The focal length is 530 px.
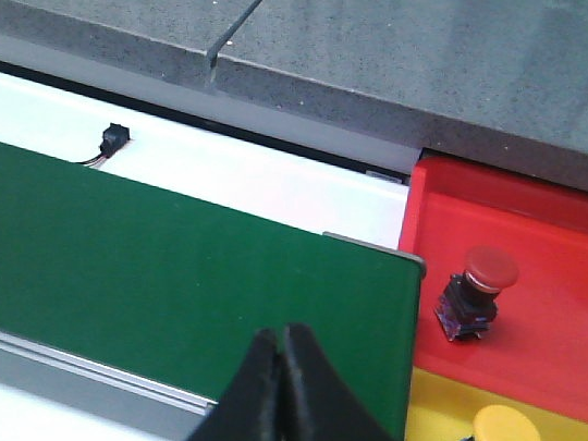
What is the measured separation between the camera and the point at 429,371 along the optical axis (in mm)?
376

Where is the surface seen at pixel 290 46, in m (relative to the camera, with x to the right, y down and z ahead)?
(-0.004, -0.179, 0.554)

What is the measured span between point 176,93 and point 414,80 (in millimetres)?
245

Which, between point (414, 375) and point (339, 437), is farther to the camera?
point (414, 375)

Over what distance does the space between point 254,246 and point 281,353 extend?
0.936 ft

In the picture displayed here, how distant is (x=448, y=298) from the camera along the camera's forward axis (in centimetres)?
42.5

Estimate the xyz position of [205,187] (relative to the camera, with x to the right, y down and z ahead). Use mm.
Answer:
(-87, -32, 520)

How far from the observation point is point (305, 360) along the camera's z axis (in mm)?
95

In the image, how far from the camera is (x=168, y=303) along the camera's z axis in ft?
1.114

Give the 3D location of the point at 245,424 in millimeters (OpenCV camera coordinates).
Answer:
(-7, 29, 76)

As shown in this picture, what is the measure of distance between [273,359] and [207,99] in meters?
0.499

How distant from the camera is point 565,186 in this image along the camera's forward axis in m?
0.530

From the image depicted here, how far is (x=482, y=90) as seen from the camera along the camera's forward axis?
0.546 m

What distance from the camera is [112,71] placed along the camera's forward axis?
570 millimetres

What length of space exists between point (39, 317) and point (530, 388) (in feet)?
1.140

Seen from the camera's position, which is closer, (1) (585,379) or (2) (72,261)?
(2) (72,261)

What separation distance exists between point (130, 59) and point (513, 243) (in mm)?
422

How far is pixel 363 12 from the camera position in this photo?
64.7 cm

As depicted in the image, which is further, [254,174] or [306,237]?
[254,174]

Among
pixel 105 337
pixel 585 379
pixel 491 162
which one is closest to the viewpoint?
pixel 105 337

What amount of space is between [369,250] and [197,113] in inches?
11.05

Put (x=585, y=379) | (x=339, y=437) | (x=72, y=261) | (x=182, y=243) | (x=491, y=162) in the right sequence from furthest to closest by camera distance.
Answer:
(x=491, y=162) → (x=585, y=379) → (x=182, y=243) → (x=72, y=261) → (x=339, y=437)

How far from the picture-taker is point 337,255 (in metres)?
0.390
